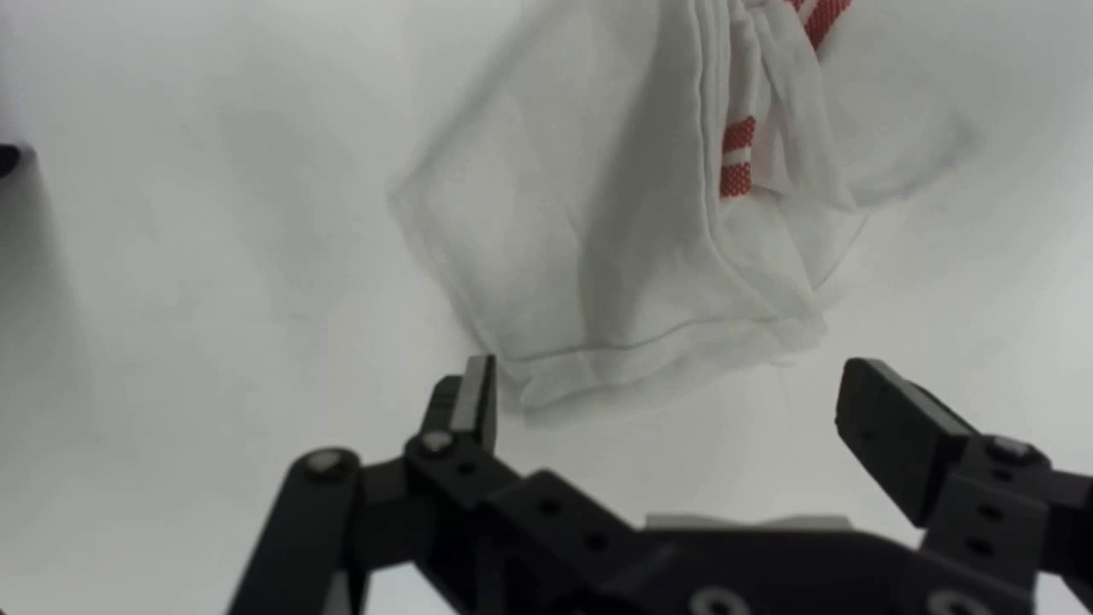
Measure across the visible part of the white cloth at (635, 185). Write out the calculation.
True span ~ 20.1 cm
Endpoints: (404, 231), (858, 141)
Span in pixels = sqrt((858 - 404)**2 + (231 - 141)**2) = 463 px
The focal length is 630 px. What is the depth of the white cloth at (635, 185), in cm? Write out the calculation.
Depth = focal length * true span / span in pixels = 630 * 20.1 / 463 = 27.3 cm
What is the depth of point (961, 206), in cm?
27.1
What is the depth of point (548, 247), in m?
0.29
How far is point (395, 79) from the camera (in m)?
0.26
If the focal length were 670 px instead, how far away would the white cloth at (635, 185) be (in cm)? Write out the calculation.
Depth = focal length * true span / span in pixels = 670 * 20.1 / 463 = 29.1 cm
